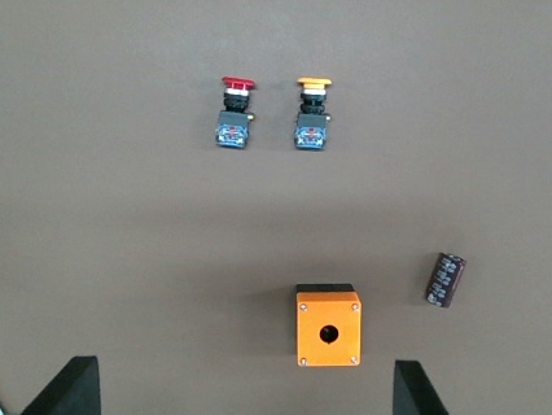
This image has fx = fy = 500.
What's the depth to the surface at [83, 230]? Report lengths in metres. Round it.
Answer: 0.62 m
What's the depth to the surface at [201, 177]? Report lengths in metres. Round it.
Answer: 0.61 m
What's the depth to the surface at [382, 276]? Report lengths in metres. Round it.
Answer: 0.63 m
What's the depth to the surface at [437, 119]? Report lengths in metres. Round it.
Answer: 0.59 m
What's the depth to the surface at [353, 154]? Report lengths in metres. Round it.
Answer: 0.60 m
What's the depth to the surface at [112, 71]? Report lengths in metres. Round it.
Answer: 0.58 m
